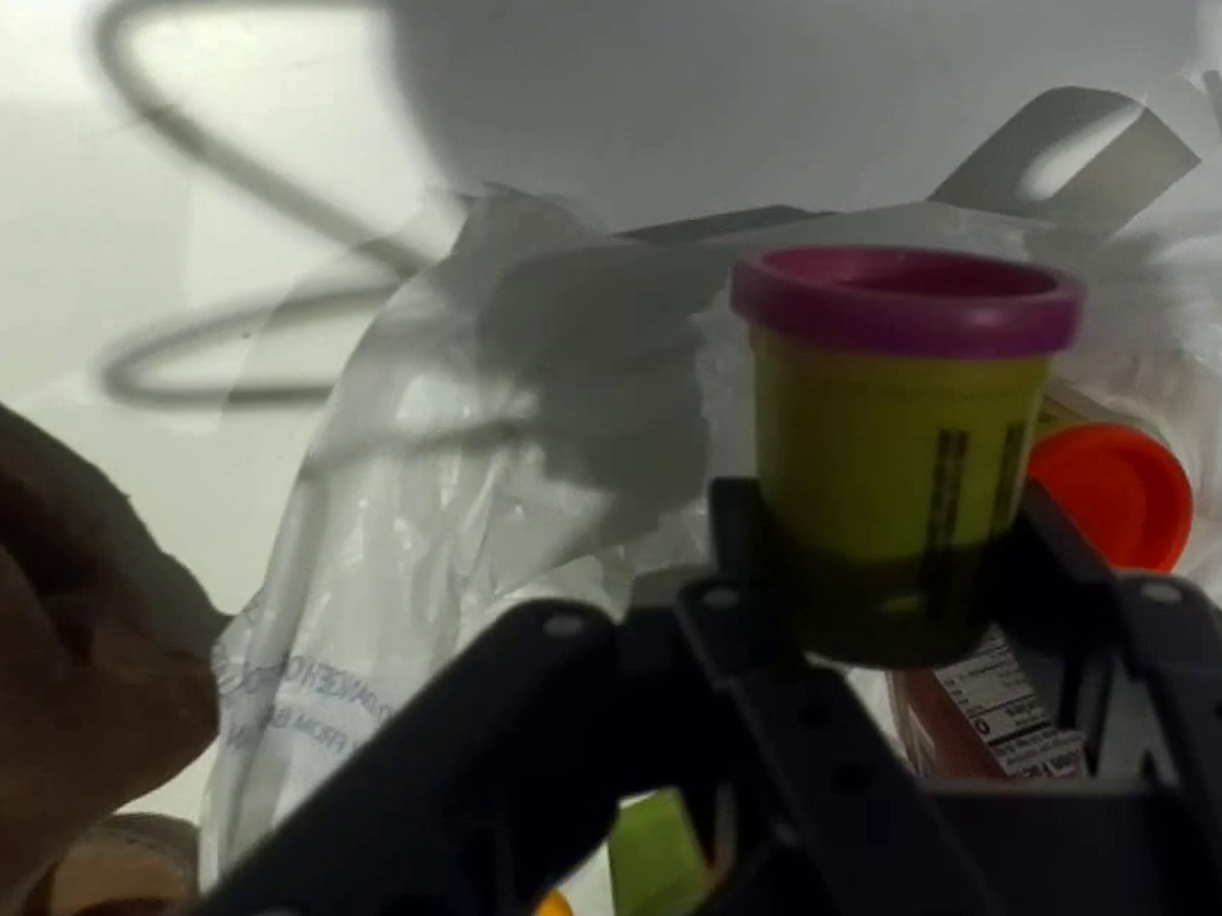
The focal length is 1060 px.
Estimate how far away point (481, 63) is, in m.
0.233
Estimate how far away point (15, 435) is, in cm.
23.5
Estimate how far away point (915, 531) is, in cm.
14.4
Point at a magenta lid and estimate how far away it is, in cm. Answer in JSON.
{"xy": [896, 302], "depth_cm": 13.2}
